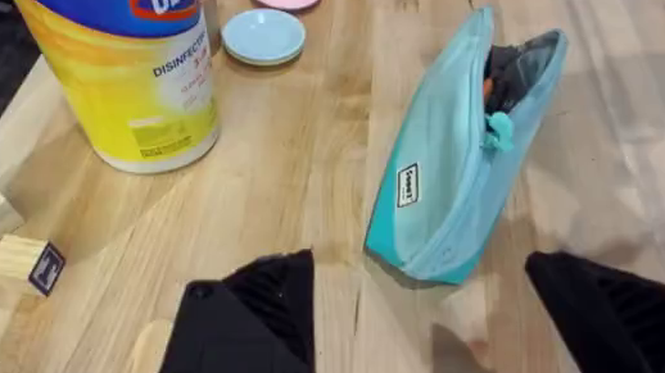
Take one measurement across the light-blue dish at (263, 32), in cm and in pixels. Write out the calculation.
True size ~ 7.8 cm
Edges: (222, 37), (304, 37)
Apparent size = 304 - 222 = 82 px
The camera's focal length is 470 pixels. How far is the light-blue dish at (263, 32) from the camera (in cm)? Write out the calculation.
Depth = focal length * true size / apparent size = 470 * 7.8 / 82 = 44.7 cm
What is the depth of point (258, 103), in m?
0.423
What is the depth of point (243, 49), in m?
0.439
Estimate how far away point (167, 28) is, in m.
0.280
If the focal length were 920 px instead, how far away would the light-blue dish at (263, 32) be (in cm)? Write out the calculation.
Depth = focal length * true size / apparent size = 920 * 7.8 / 82 = 87.5 cm
